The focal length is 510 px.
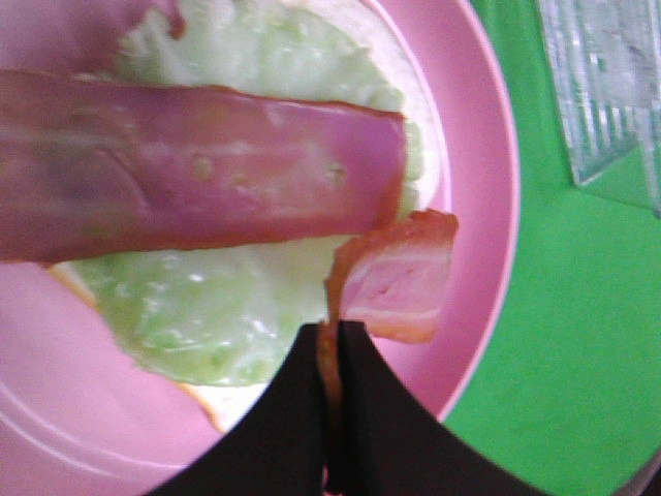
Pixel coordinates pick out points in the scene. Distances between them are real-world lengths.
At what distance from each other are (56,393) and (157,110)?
9.2cm

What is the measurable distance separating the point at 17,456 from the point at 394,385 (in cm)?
11.5

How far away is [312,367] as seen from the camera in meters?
0.09

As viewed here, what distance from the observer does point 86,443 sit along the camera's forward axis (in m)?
0.16

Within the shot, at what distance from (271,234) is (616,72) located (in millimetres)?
166

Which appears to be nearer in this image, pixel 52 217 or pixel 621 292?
pixel 52 217

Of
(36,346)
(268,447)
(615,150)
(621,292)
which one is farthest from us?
(621,292)

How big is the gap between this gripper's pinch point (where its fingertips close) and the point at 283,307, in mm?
46

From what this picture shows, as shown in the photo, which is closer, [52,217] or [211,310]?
[52,217]

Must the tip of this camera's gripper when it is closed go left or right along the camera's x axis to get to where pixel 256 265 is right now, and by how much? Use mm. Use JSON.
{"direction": "left", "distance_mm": 22}

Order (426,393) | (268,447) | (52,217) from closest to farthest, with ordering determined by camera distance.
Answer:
1. (268,447)
2. (52,217)
3. (426,393)

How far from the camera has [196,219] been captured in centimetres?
14.3

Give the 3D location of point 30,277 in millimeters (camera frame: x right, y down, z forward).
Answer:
(-85, 15, 147)

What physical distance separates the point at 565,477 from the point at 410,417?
0.982 feet

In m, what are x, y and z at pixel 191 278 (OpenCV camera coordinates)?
(-0.040, 0.015, 0.147)

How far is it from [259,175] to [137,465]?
0.10m

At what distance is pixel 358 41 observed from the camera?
16.4 cm

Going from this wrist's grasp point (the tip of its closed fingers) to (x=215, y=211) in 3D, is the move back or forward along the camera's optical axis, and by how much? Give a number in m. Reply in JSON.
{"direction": "forward", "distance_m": 0.024}

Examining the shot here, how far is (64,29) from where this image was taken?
0.14 metres

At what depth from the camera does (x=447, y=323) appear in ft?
0.69

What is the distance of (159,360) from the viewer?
5.84 inches

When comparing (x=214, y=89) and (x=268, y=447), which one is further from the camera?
(x=214, y=89)

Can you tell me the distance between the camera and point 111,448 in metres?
0.17

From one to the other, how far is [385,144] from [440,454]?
110mm

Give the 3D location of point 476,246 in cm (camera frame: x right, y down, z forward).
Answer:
(6.1, 0.9, 20.9)

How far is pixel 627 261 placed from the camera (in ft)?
1.01

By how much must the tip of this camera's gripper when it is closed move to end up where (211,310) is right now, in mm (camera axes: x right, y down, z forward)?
(-35, -6, 32)
